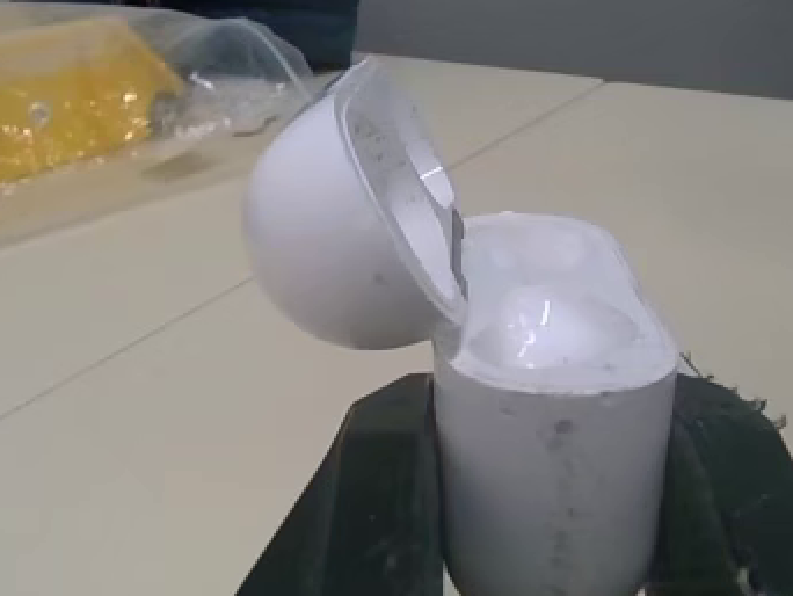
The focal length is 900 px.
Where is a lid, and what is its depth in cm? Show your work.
Position in the image: (351, 200)
Opposite edges: (302, 114), (403, 343)
Apparent size = sqrt((403 - 302)**2 + (343 - 114)**2) = 250 px
Real size ~ 2.2 cm
Distance = focal length * real size / apparent size = 900 * 2.2 / 250 = 7.9 cm
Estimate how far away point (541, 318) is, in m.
0.076
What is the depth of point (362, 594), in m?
0.062
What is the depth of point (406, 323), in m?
0.078
